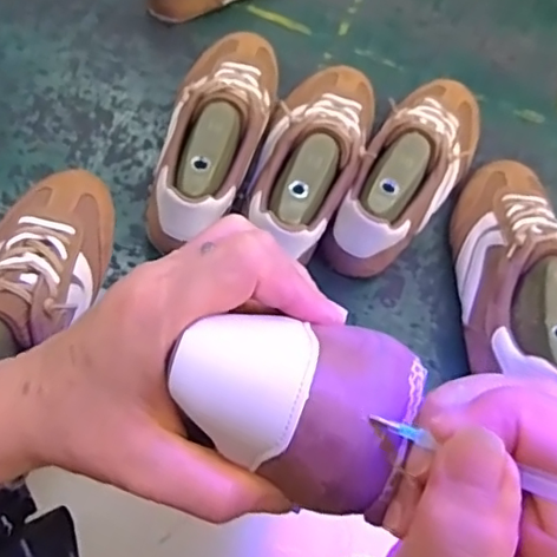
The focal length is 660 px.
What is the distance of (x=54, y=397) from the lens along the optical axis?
232mm

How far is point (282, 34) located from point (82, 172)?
0.37 meters

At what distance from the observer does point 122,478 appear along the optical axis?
230 mm

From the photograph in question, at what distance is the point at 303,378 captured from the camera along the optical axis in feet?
0.69

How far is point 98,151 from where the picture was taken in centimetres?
63.1

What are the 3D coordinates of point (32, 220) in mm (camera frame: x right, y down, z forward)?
(-178, -42, 462)

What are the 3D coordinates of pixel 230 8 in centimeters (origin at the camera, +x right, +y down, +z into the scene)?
(-5.8, -32.7, 77.8)

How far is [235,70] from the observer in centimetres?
63.1

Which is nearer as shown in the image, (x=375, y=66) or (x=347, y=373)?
(x=347, y=373)

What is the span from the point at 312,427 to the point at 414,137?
436mm

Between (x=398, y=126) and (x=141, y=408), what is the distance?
18.02 inches

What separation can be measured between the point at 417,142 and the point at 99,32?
0.38 metres

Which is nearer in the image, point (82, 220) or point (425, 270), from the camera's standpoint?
point (82, 220)

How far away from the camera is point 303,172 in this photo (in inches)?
21.58

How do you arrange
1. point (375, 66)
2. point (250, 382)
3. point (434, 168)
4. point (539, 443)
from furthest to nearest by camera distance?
point (375, 66)
point (434, 168)
point (250, 382)
point (539, 443)

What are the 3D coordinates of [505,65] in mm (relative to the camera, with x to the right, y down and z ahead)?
(277, -264, 830)

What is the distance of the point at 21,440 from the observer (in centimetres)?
23.8

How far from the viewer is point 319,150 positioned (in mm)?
558

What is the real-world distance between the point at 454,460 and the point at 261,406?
58mm

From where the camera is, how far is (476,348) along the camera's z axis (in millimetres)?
580

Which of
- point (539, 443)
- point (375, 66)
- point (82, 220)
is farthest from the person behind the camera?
point (375, 66)

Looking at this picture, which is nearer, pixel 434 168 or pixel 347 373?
pixel 347 373

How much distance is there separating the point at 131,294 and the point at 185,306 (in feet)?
0.07
